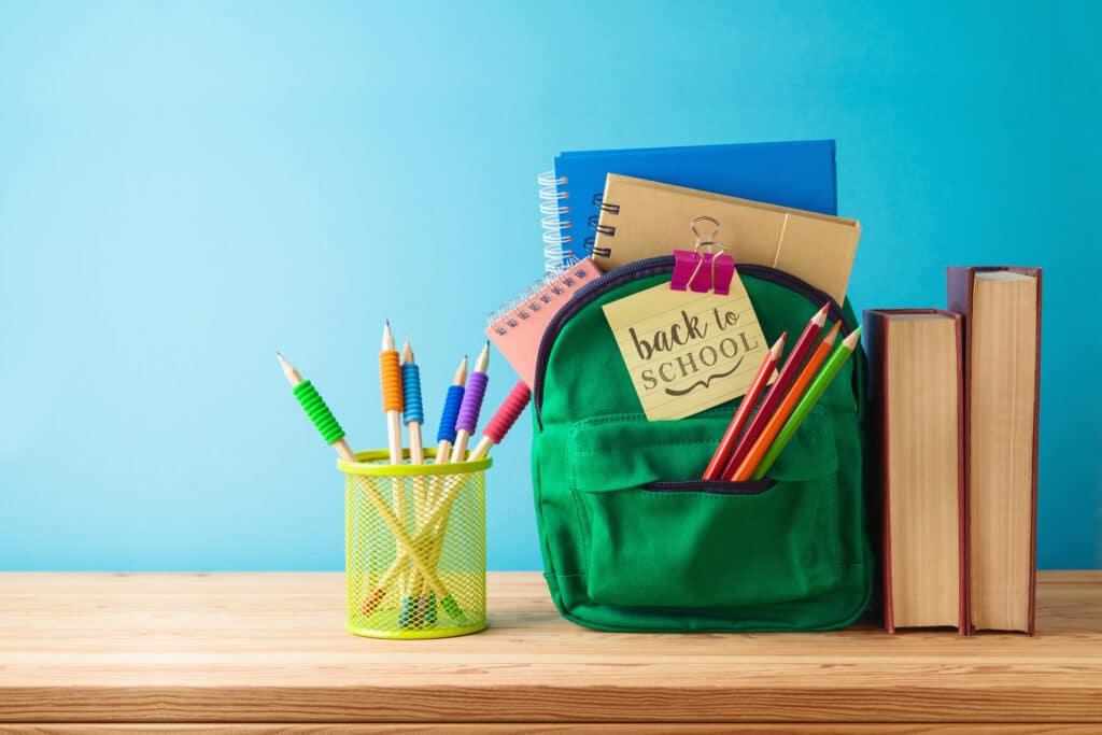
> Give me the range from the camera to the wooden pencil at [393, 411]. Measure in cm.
99.4 centimetres from the camera.
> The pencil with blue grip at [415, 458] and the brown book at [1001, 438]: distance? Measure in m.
Around 0.338 metres, point to point.
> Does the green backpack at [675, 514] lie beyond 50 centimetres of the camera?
Yes
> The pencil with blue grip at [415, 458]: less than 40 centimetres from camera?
No
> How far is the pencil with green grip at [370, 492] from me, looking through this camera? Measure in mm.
It's about 970 millimetres away.
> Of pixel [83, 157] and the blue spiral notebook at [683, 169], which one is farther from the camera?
Pixel [83, 157], I'd say.
